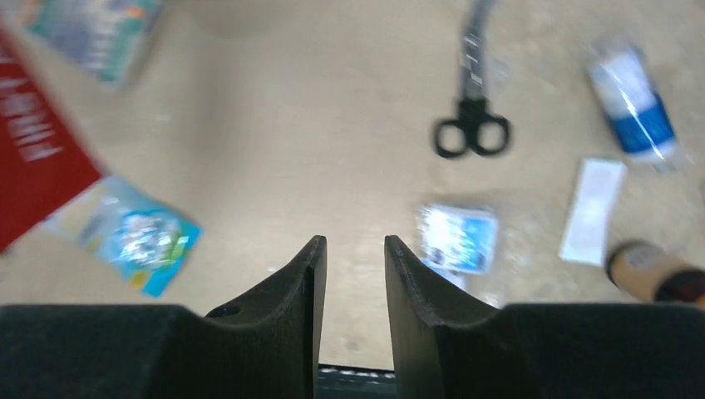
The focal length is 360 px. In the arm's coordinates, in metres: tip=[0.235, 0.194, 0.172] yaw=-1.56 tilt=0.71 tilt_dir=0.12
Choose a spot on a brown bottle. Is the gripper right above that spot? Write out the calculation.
Brown bottle: at (647, 272)
Spot straight below the gripper: (375, 186)
Error right in the image ≈ 0.206 m
Error up in the image ≈ -0.057 m
Image right, in the arm's axes = (cos(yaw), sin(yaw)) = (cos(-1.56), sin(-1.56)) = (0.011, -1.000)
Image up, in the arm's axes = (-sin(yaw), cos(yaw)) = (1.000, 0.011)
Move = error right × image right + error up × image up = 0.206 × (0.011, -1.000) + (-0.057) × (1.000, 0.011) = (-0.055, -0.207) m
Goal = tip + move = (0.235, 0.194) + (-0.055, -0.207) = (0.180, -0.013) m
Length of the move = √((-0.055)² + (-0.207)²) = 0.214 m
Lined up (within 0.02 m)? 0.214 ≥ 0.02, so no
